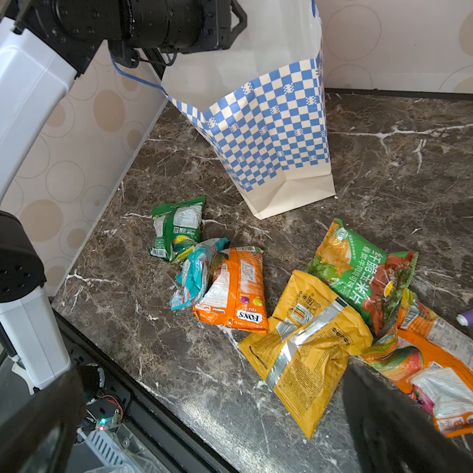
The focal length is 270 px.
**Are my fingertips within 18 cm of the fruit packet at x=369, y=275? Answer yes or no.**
no

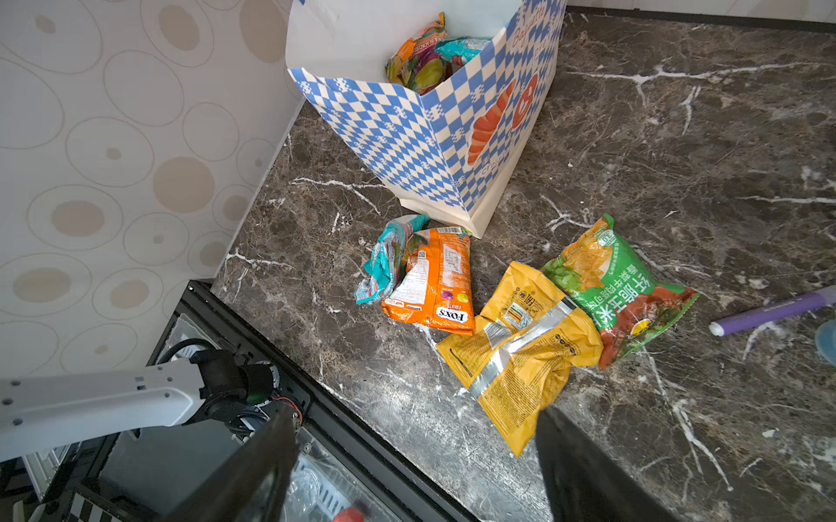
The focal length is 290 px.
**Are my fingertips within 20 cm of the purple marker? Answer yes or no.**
no

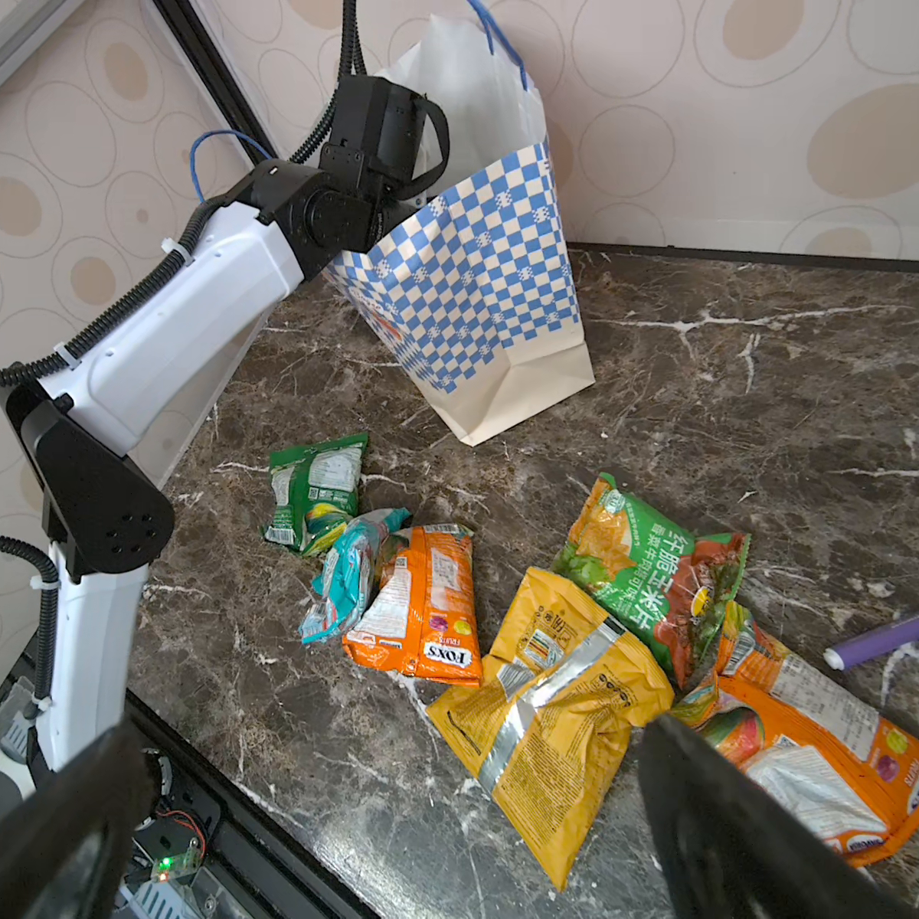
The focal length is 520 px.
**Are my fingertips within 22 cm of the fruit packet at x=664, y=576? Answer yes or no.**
no

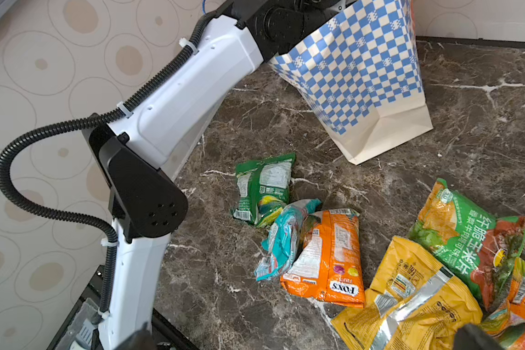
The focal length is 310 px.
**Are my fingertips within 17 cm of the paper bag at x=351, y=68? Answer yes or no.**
no

